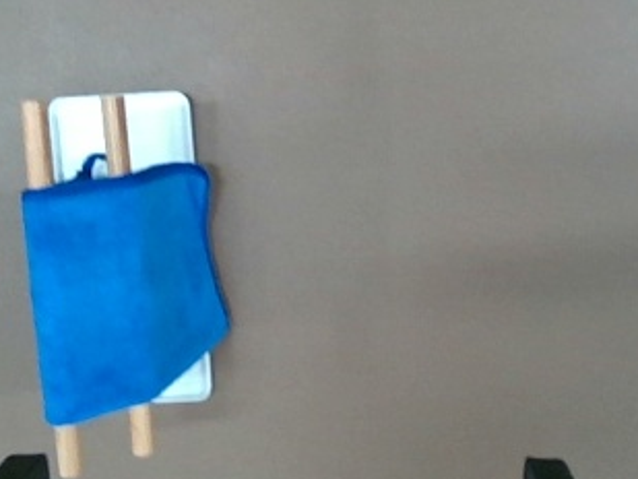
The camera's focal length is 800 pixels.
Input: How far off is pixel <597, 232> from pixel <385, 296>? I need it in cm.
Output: 17.2cm
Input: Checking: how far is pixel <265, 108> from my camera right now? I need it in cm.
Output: 60.8cm
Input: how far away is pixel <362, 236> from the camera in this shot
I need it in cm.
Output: 62.2cm
